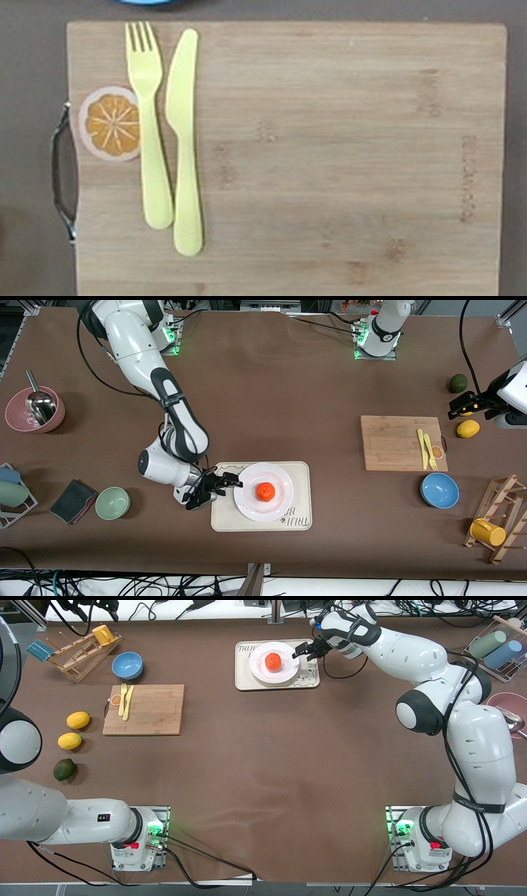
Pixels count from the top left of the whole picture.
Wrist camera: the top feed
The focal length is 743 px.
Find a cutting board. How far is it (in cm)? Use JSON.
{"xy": [339, 168], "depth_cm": 56.0}
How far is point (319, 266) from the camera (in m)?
0.57
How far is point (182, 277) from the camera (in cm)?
57.4
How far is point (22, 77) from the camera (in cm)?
57.1
